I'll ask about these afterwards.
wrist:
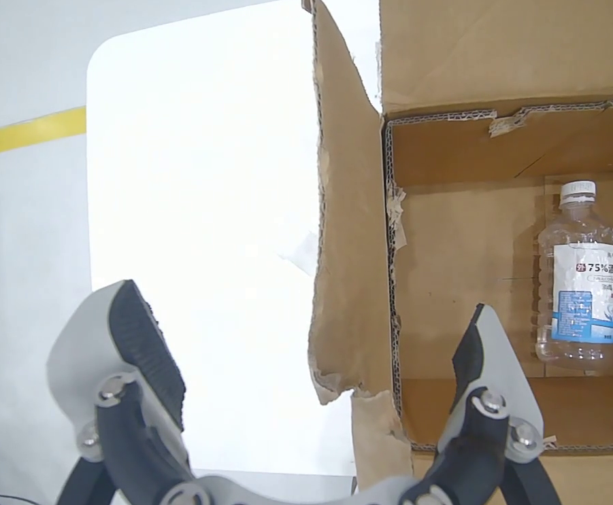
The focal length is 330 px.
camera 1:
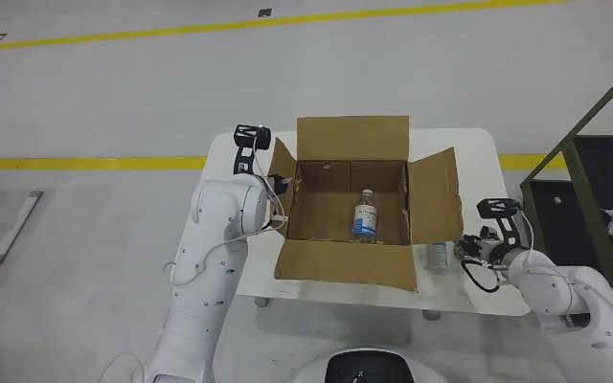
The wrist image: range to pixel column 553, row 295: 12.2 in.
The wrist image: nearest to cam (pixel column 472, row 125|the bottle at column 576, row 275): Pixel column 472, row 125.
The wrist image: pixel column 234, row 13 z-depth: 17.3 in.
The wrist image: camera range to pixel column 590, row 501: 6.8 in.
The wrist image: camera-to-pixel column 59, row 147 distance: 46.8 in.
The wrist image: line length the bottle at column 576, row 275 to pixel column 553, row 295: 1.2 in.
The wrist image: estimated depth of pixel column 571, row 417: 9.1 in.
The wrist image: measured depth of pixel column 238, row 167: 16.6 in.
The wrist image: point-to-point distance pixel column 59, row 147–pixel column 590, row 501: 61.9 in.
